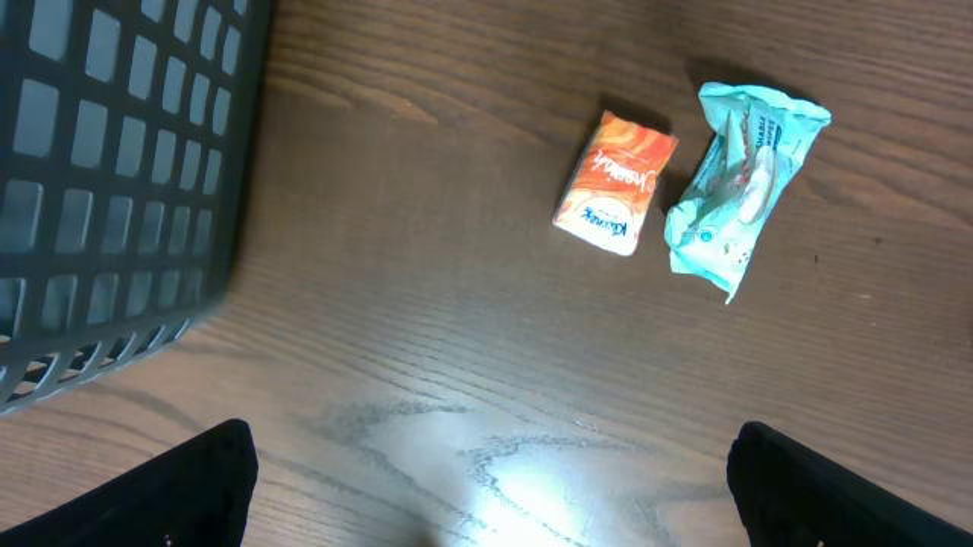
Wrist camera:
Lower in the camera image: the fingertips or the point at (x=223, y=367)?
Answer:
The fingertips.
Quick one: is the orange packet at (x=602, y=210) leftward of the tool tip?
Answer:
No.
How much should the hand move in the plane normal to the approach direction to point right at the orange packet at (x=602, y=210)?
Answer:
Right 65 millimetres, down 20 millimetres.
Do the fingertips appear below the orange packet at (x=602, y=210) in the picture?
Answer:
Yes.
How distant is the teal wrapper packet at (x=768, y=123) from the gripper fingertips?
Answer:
261 millimetres.
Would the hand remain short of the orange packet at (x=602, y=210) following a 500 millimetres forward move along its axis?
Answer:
No.
